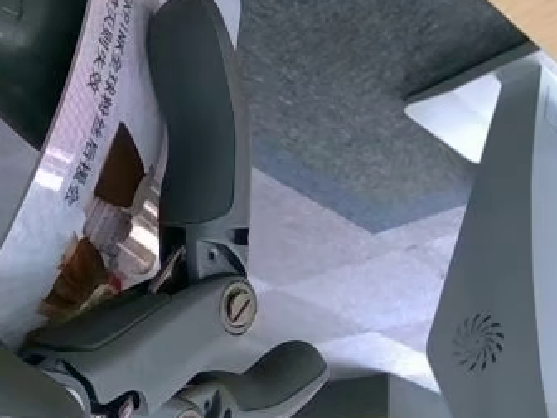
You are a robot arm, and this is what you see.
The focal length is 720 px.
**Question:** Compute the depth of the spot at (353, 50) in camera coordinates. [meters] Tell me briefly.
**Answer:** From where the picture was taken, the spot at (353, 50) is about 1.42 metres away.

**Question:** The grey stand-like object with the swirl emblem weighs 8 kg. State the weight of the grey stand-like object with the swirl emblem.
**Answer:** The grey stand-like object weighs 8 kg.

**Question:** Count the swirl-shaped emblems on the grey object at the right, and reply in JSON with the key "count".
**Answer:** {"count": 1}

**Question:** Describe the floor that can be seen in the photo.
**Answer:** The floor has a dark grey, carpet-like area beside a paler, smoother area.

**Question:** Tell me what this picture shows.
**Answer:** A dark grey gripper is beside a shiny surface printed with Chinese characters, with a grey stand-like object on the right and the floor behind.

